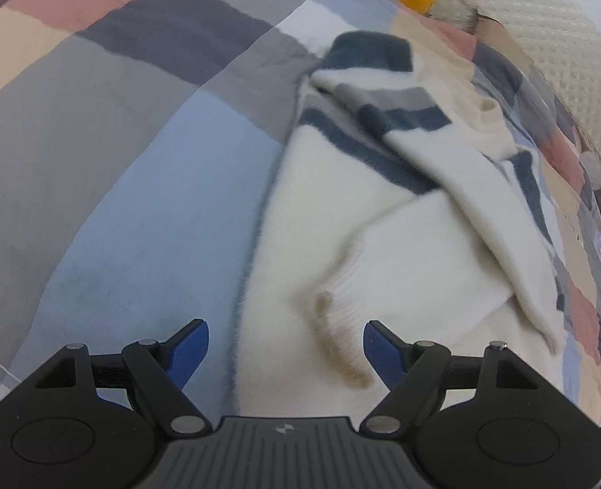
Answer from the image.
Q1. Work out how far the patchwork bedspread at pixel (109, 170) is from the surface at (358, 269). Report lengths in centimeters.
A1. 19.3 centimeters.

Q2. Please tell me the depth of the cream sweater at pixel (309, 236) as seen from the camera. Report lengths in centimeters.
A2. 23.8 centimeters.

Q3. Camera distance of the ribbed cuff at pixel (340, 320) in centimeters?
A3. 21.3 centimeters.

